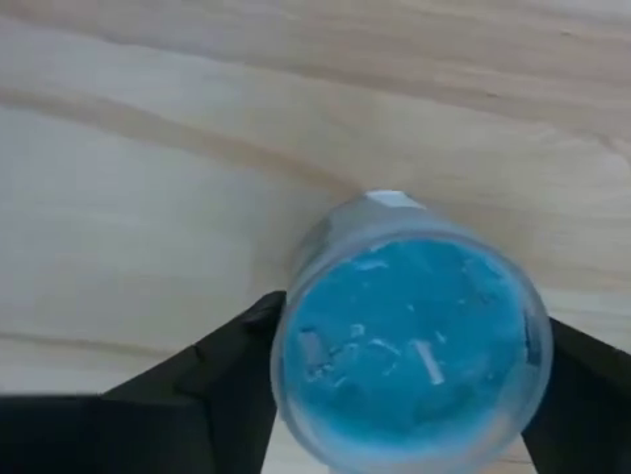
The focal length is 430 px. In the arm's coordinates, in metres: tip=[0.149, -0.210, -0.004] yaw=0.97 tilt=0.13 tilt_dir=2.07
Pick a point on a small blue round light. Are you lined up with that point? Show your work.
Small blue round light: at (409, 335)
Going straight down, the gripper lands at: (391, 310)
Gap right in the picture ≈ -0.001 m
Gap up in the picture ≈ 0.009 m, after correcting for the viewing angle (in raw pixels, the point is below the landing spot)
Picture right, in the arm's axes = (cos(yaw), sin(yaw)) = (cos(0.97), sin(0.97)) = (0.565, 0.825)
Picture up, in the arm's axes = (-sin(yaw), cos(yaw)) = (-0.825, 0.565)
Move = gap right * picture right + gap up * picture up = -0.001 * (0.565, 0.825) + 0.009 * (-0.825, 0.565) = (-0.008, 0.004) m
New position = tip + move = (0.149, -0.210) + (-0.008, 0.004) = (0.141, -0.206) m
Length of the move = sqrt((-0.008)^2 + 0.004^2) = 0.009 m
Lined up (within 0.02 m)? 0.009 < 0.02, so yes
